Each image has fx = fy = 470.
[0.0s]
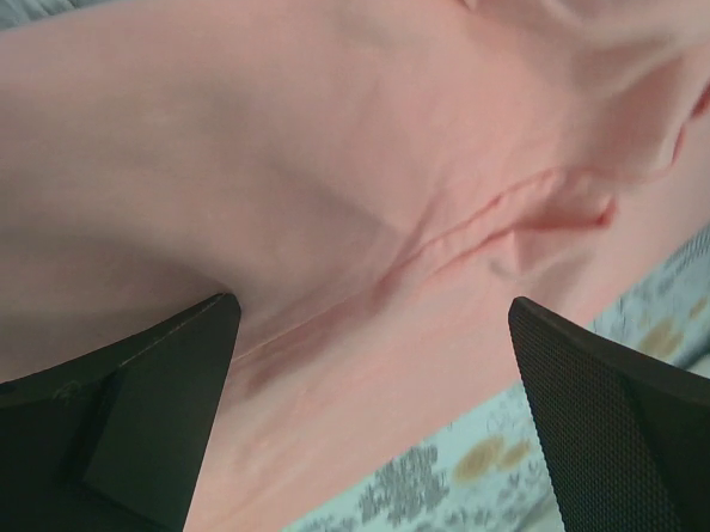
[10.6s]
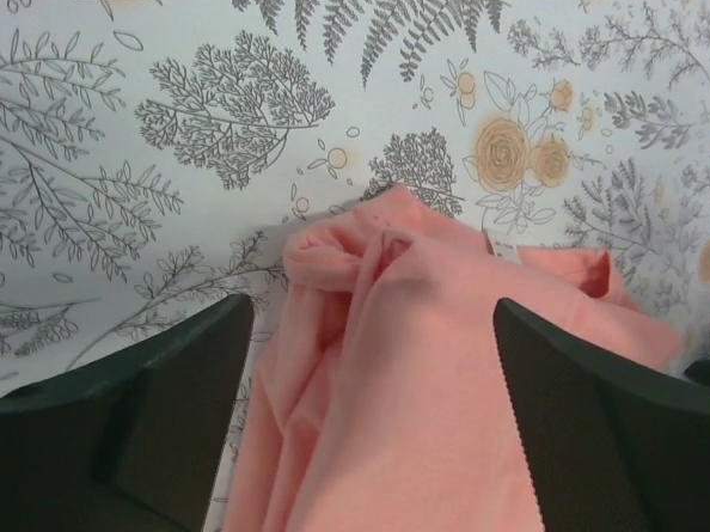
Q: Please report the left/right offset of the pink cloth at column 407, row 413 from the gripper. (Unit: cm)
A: Right: 1.5 cm
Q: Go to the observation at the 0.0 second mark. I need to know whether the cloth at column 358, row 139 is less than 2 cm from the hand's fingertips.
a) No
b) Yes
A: a)
